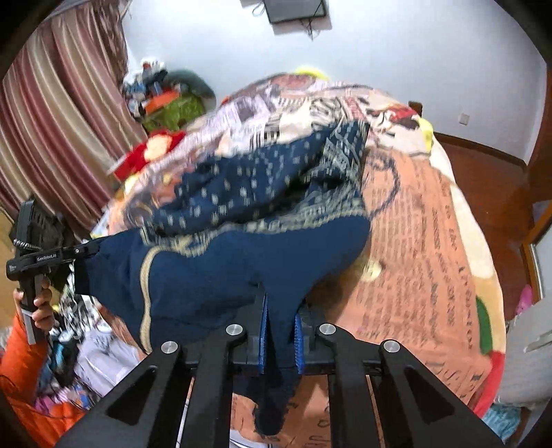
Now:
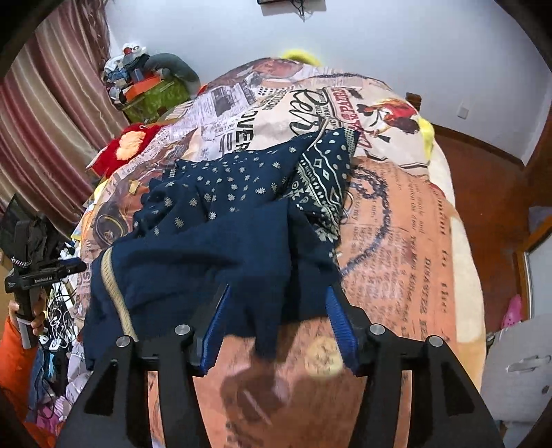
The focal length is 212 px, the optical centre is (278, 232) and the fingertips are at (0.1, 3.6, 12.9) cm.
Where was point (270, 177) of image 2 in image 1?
[302, 156]
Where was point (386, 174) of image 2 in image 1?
[393, 155]
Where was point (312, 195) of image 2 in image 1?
[337, 165]
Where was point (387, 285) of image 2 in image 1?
[404, 224]
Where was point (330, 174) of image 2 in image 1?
[349, 151]
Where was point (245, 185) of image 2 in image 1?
[280, 164]
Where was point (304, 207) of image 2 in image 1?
[332, 174]
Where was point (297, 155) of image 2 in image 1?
[322, 140]
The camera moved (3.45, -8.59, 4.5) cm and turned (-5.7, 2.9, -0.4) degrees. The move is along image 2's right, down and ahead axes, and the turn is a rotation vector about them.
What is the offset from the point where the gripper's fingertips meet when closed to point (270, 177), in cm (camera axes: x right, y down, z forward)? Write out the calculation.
Same point in image 1: (302, 156)
Lens distortion: too large to triangulate
Estimated depth ≈ 25.2 cm
Right of the camera ≈ -1.0 cm
Down from the camera ≈ -6.7 cm
From the fingertips = (right, down, depth) − fingertips = (-1.0, -6.7, 25.2) − (0.1, 3.6, 12.9) = (-1.1, -10.3, 12.3) cm
Would the fingertips close on that exact spot? no
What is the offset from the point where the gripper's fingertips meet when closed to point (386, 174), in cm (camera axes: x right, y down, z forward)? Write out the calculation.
Same point in image 1: (393, 155)
Lens distortion: too large to triangulate
Estimated depth ≈ 27.0 cm
Right of the camera ≈ 15.6 cm
Down from the camera ≈ -8.4 cm
From the fingertips = (right, down, depth) − fingertips = (15.6, -8.4, 27.0) − (0.1, 3.6, 12.9) = (15.5, -12.0, 14.1) cm
Would the fingertips close on that exact spot? no
